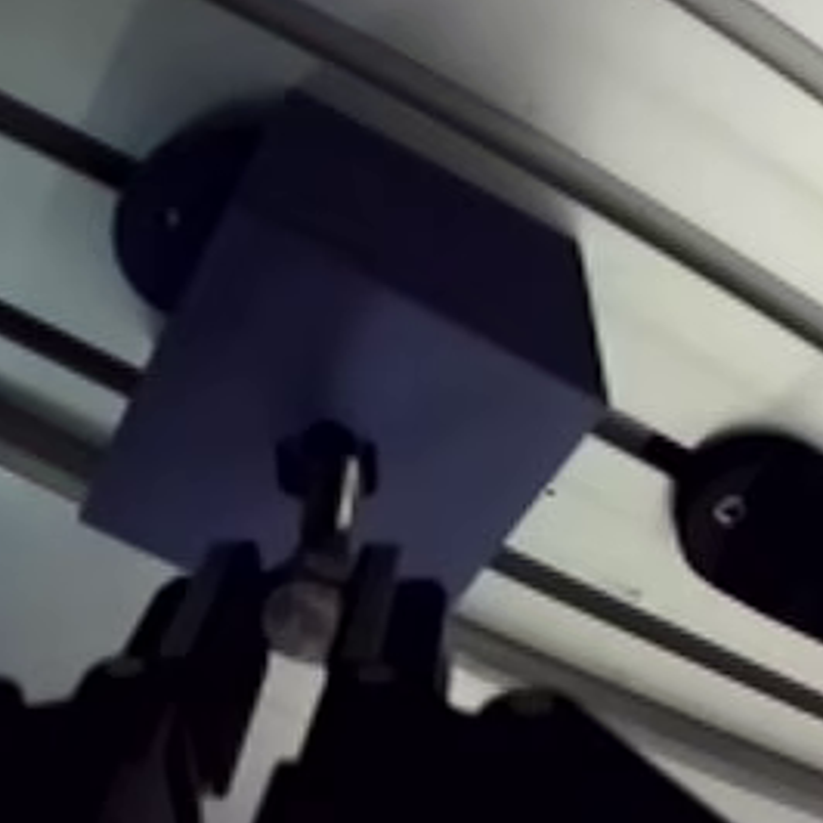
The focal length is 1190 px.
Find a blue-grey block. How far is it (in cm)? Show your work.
Pixel: (385, 307)
Endpoints: (179, 301), (545, 484)
Span in pixels = √((545 - 179)² + (484 - 301)²) = 409 px
True span ≈ 7.3 cm
Distance = focal length · true span / span in pixels = 1190 · 7.3 / 409 = 21.2 cm
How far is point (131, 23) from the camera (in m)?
0.231
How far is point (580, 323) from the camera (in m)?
0.228
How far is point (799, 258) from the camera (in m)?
0.269
